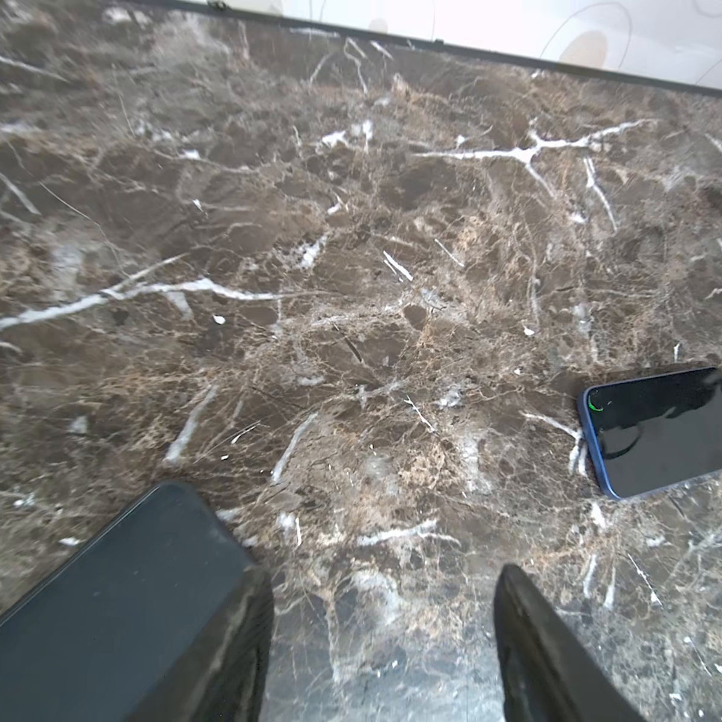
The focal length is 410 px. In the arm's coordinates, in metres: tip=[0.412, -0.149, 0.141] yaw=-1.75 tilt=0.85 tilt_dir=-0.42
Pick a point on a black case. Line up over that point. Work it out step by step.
Black case: pixel (91, 624)
Where the gripper would land: (310, 552)
Gap right in the image: about -0.095 m
Gap up in the image: about -0.025 m
Image right, in the arm's axes = (cos(yaw), sin(yaw)) = (cos(-1.75), sin(-1.75)) = (-0.178, -0.984)
Image up, in the arm's axes = (-sin(yaw), cos(yaw)) = (0.984, -0.178)
Move = gap right * image right + gap up * image up = -0.095 * (-0.178, -0.984) + (-0.025) * (0.984, -0.178) = (-0.008, 0.098) m
Goal = tip + move = (0.412, -0.149) + (-0.008, 0.098) = (0.404, -0.051) m
Distance to move = sqrt((-0.008)^2 + 0.098^2) = 0.098 m
Lined up already (within 0.02 m)? 0.098 >= 0.02, so no
